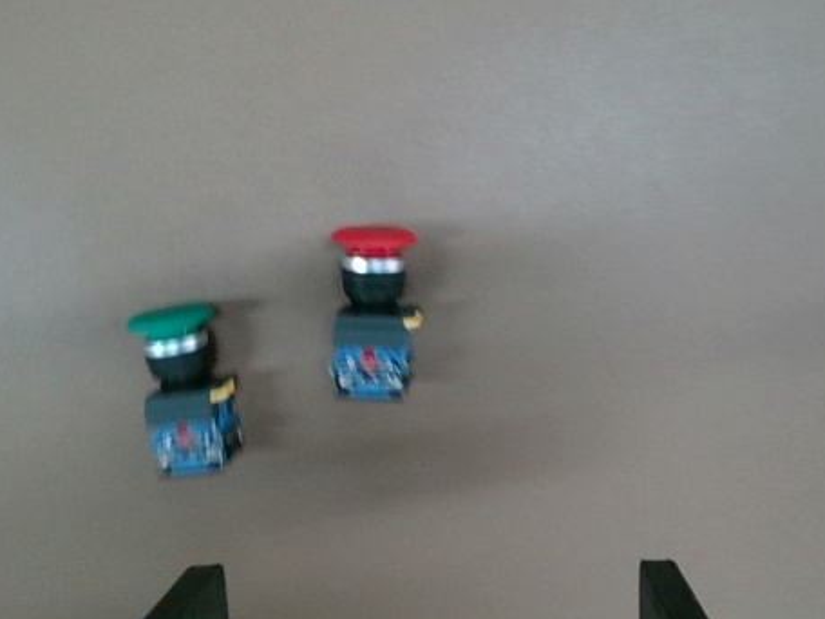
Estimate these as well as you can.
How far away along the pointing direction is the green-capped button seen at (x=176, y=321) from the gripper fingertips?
The green-capped button seen at (x=176, y=321) is 0.175m ahead.
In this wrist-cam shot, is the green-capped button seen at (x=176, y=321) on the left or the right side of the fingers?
For the green-capped button seen at (x=176, y=321), it's left.
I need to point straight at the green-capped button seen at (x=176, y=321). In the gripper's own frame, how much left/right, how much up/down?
Move 0.132m to the left and 0.039m up.
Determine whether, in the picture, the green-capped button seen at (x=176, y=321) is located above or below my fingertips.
The green-capped button seen at (x=176, y=321) appears above the fingertips in the picture.
